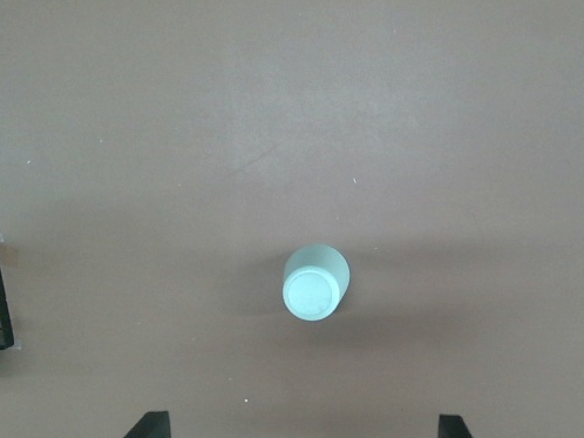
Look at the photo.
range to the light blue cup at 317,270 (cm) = 44.3
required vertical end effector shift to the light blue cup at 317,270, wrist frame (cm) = up by 1.7
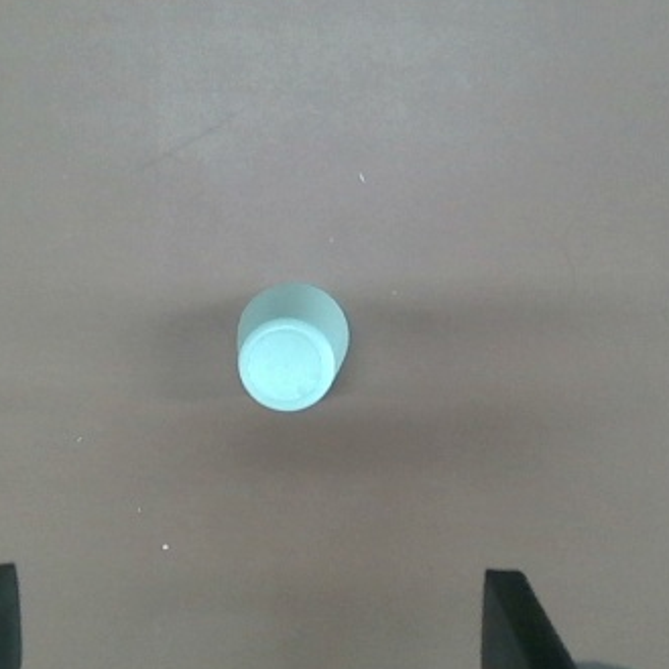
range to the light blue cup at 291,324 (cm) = 45.2
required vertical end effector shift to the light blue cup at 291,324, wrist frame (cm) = up by 1.3
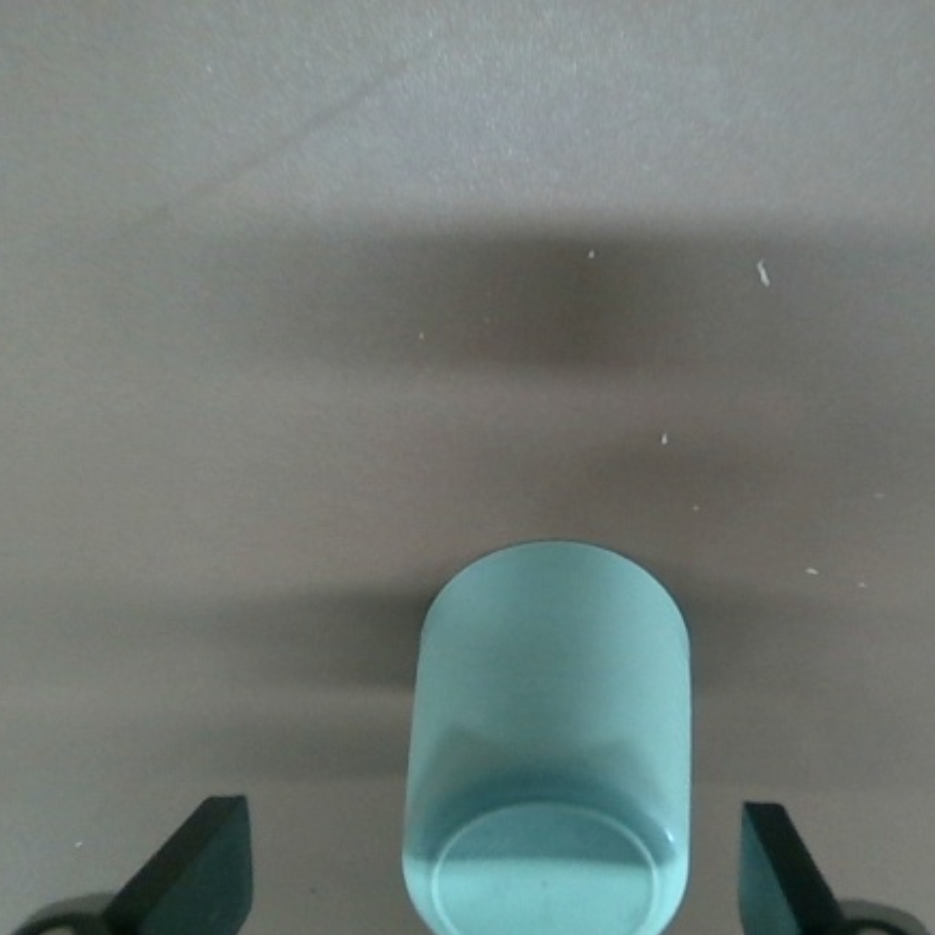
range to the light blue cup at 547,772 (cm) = 15.1
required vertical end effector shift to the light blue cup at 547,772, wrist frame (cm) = up by 1.5
